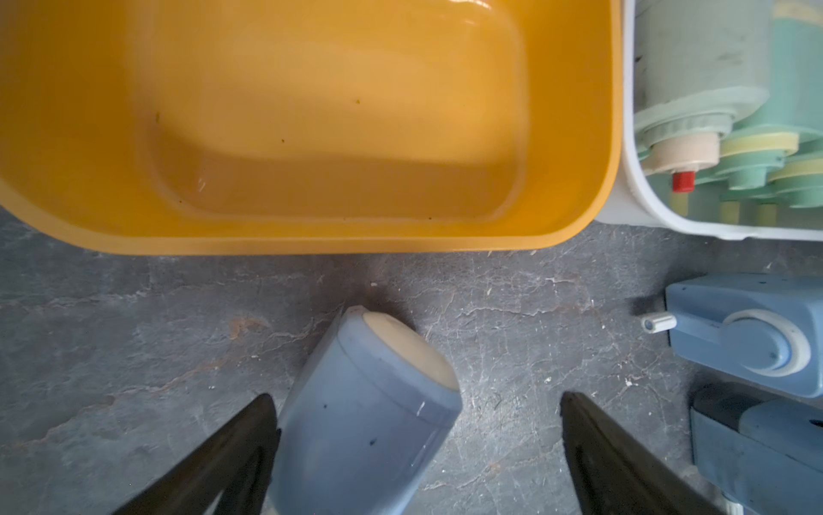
- Left or right: where is the blue sharpener at pixel (356, 422) relative to the jaws?
1. left
2. right
- 1
- In this picture, how far from the camera is the blue sharpener at pixel (356, 422)?
1. 13 cm
2. 6 cm
3. 9 cm
4. 20 cm
- 3
